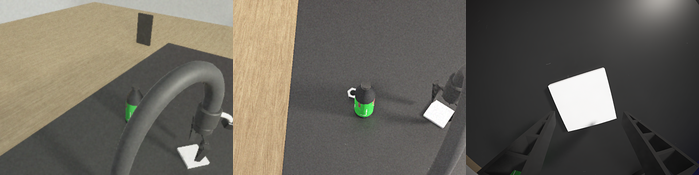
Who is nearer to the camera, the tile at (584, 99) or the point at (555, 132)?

The tile at (584, 99)

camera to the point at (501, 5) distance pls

120 mm

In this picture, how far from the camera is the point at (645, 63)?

151 mm

